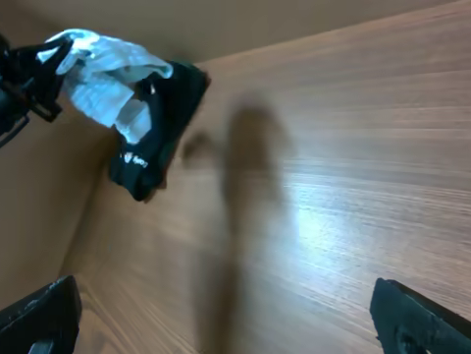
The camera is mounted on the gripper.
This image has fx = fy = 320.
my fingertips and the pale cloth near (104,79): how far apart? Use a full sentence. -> The pale cloth near (104,79) sits 42.5 centimeters from the gripper's fingertips.
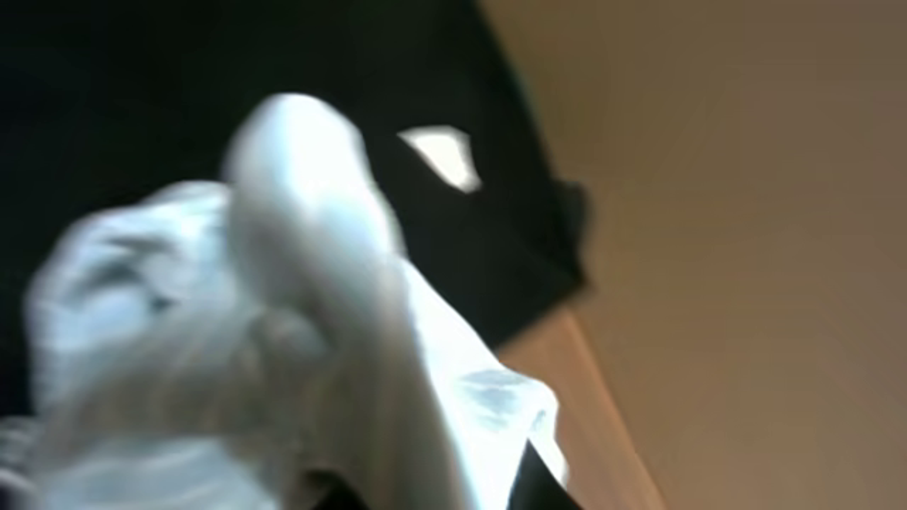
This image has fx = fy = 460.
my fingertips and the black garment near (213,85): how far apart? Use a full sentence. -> The black garment near (213,85) sits 13.4 centimeters from the gripper's fingertips.
